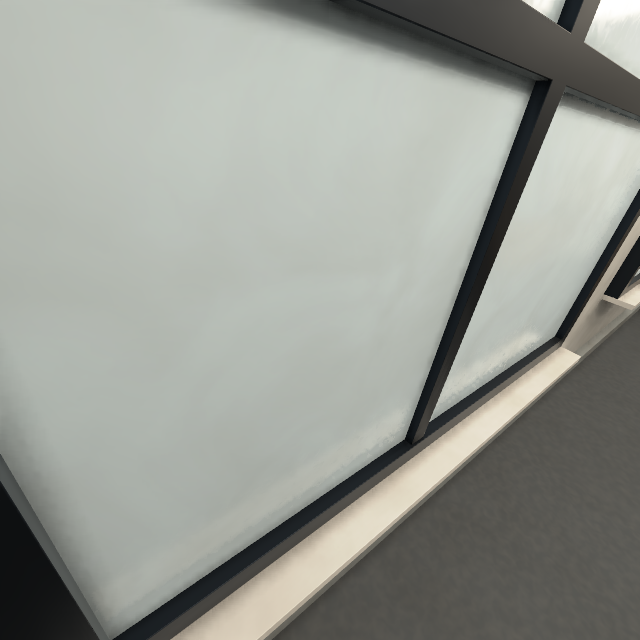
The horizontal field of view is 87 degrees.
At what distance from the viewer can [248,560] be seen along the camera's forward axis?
2.680 ft

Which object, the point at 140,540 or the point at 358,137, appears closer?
the point at 358,137

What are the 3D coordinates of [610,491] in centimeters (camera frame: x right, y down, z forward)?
(178.0, 105.1, 206.5)

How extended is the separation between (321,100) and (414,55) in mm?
164

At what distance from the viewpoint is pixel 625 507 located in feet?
6.506

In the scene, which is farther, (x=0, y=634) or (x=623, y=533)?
(x=623, y=533)

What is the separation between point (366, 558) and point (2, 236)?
72.47 inches

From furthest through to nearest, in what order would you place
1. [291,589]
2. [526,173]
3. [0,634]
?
[291,589] > [526,173] > [0,634]

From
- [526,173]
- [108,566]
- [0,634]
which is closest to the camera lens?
[0,634]

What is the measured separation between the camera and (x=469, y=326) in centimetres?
105.4

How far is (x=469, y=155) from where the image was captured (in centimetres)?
63.4

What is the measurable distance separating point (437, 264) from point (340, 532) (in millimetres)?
796

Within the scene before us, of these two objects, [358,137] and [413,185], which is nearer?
[358,137]

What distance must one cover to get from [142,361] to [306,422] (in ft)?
1.321

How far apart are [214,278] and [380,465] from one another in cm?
90.0

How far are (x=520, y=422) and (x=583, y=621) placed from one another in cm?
119.7

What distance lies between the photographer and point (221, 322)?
469 mm

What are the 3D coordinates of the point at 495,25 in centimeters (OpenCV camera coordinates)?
(24.8, -41.7, 47.7)

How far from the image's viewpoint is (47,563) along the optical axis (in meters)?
0.432

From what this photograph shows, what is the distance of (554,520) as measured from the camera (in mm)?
1864

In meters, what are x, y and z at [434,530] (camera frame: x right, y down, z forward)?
(0.592, 1.088, 1.742)

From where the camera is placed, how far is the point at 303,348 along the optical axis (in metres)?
0.605

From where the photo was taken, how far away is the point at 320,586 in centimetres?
87.0
